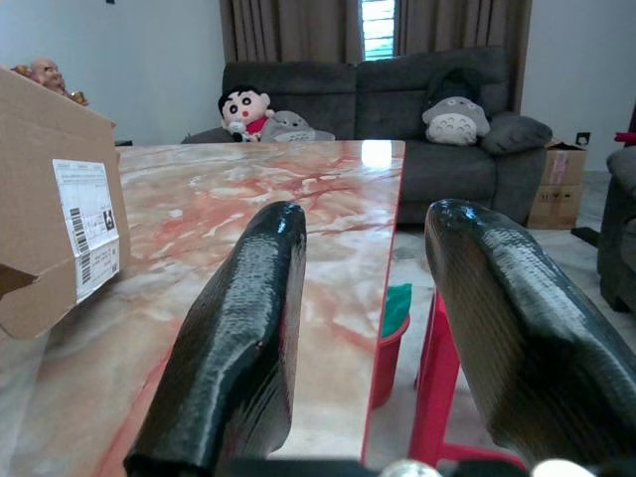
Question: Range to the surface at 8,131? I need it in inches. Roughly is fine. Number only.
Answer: 8

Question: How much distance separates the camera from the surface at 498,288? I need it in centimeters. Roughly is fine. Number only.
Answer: 6

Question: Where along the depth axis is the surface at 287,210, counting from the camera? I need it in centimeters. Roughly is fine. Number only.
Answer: 8

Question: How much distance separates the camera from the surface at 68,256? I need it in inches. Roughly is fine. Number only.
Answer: 10

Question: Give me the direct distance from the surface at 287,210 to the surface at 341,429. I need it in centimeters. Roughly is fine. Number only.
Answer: 17

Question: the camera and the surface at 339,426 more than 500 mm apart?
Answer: no

